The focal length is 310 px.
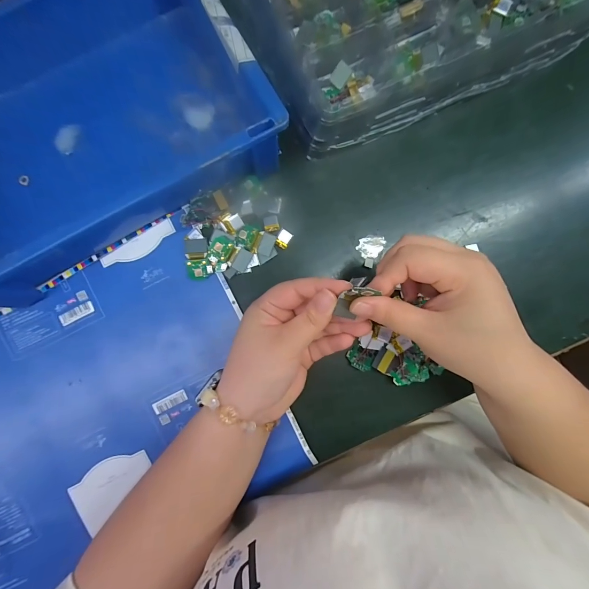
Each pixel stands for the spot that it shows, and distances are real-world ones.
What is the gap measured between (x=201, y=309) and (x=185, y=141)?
16.0 centimetres

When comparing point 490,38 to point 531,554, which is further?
point 490,38

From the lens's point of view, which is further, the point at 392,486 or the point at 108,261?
the point at 108,261

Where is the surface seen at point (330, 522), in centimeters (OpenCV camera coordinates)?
(2.2, 14.3, 19.2)

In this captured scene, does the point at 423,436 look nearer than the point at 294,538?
No

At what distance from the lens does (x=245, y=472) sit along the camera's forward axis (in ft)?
0.800

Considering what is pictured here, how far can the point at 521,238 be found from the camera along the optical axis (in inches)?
12.42

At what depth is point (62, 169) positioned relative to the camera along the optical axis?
0.283 m

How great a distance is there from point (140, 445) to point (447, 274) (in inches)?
12.05

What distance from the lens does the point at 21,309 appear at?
0.942 feet

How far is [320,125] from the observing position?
0.866 feet

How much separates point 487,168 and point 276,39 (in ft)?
0.798

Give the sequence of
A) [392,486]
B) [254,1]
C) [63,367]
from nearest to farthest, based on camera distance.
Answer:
1. [392,486]
2. [254,1]
3. [63,367]

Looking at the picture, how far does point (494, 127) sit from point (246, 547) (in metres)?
0.437

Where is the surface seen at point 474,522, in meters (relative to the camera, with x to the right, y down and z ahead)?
(0.104, 0.132, 0.178)

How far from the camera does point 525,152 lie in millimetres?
328

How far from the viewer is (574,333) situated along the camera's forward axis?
31.9cm

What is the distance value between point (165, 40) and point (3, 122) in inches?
6.97

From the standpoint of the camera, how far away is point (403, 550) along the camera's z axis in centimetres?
17.7

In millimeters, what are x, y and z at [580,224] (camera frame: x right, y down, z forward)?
(297, -72, 319)

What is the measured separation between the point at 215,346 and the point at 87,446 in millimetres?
148

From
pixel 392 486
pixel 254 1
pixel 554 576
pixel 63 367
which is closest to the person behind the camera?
pixel 554 576

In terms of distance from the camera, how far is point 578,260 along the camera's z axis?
0.319 metres
